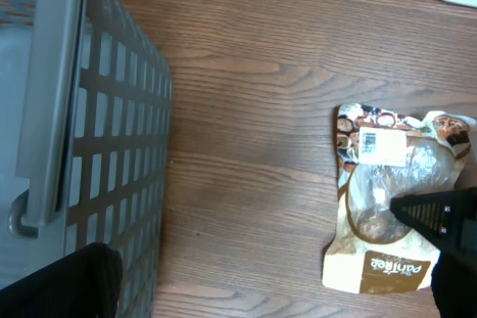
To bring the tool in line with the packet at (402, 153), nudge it right.
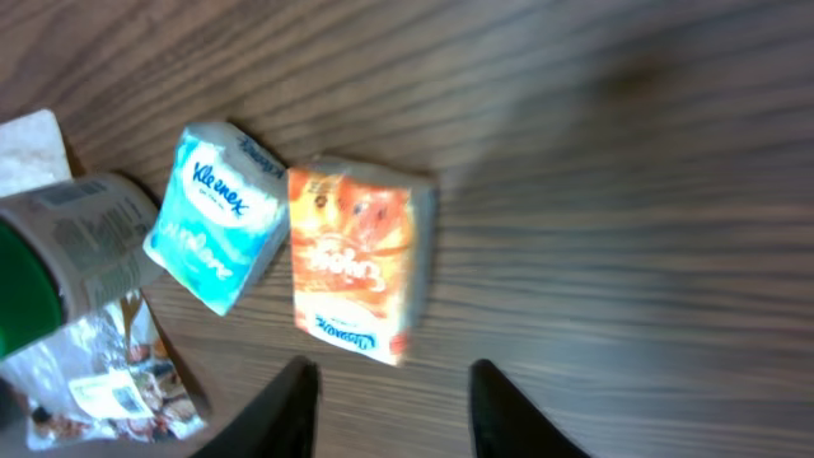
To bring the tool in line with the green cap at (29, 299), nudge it left.
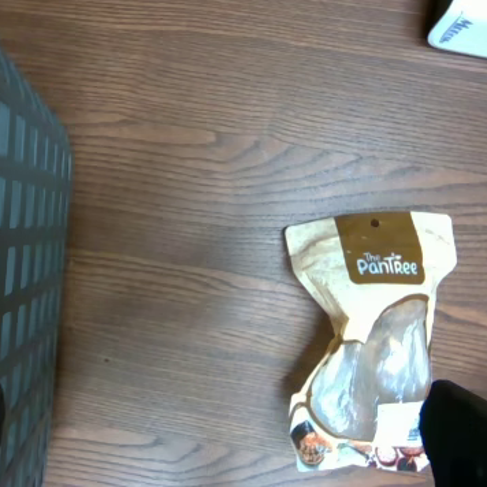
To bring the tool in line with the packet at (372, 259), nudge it right.
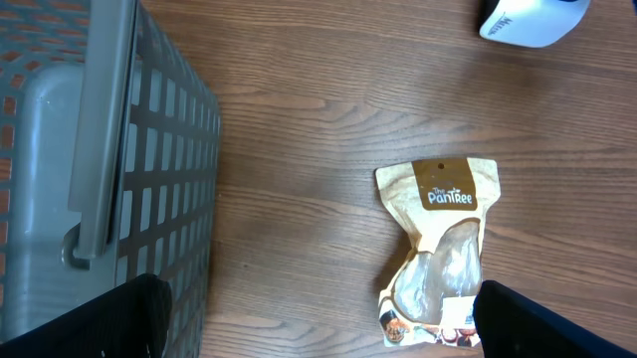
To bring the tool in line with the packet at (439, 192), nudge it right.
